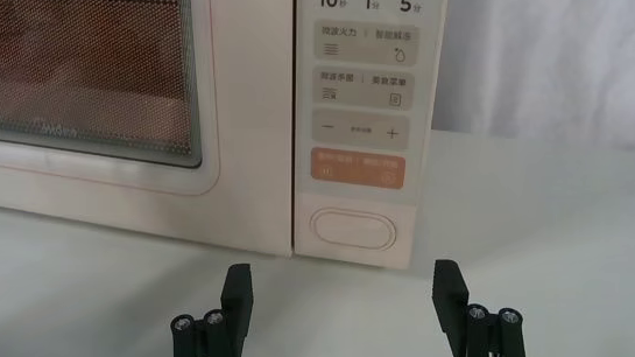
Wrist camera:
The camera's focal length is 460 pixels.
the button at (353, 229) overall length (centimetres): 6
